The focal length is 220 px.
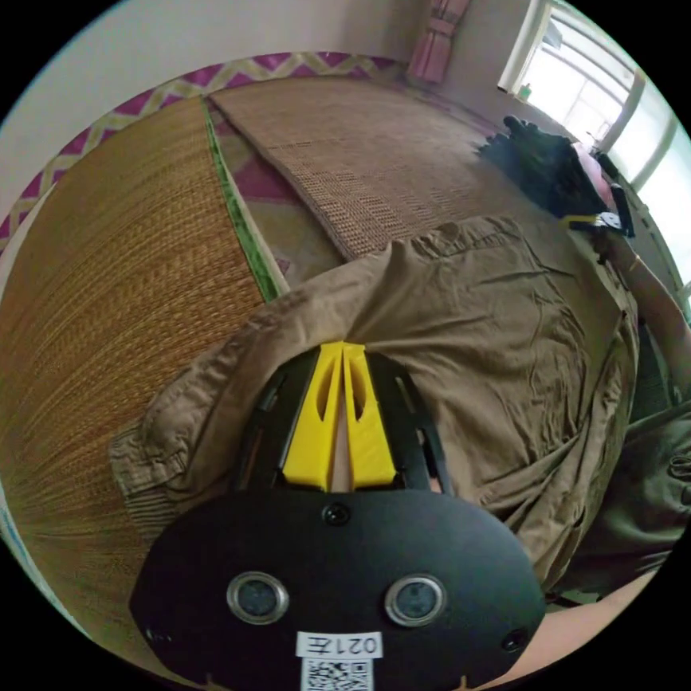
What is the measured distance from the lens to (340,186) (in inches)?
11.29

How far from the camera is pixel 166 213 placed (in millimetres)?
229

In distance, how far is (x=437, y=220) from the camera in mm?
286

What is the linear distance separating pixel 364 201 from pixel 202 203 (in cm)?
23.4

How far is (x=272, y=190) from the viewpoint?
275 millimetres

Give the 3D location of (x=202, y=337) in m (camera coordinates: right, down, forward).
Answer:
(-0.131, -0.007, 0.180)

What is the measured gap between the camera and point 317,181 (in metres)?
0.284

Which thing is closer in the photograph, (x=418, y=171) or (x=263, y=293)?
(x=263, y=293)

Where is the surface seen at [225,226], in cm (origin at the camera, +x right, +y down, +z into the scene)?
(-14.6, -14.4, 22.8)

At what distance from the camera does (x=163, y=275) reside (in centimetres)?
19.7

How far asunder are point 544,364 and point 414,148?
0.518 metres

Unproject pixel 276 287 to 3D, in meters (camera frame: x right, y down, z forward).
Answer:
(-0.067, -0.056, 0.207)

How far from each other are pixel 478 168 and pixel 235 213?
1.938ft

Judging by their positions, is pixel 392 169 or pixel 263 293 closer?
pixel 263 293

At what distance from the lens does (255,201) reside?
0.867 feet

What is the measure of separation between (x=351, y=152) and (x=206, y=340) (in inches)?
16.45

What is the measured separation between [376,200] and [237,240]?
201 mm

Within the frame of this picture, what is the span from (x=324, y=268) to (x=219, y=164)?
0.306 m

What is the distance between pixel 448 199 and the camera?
12.39 inches

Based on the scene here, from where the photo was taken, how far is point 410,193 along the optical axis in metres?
0.304

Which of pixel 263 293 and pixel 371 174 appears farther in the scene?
pixel 371 174
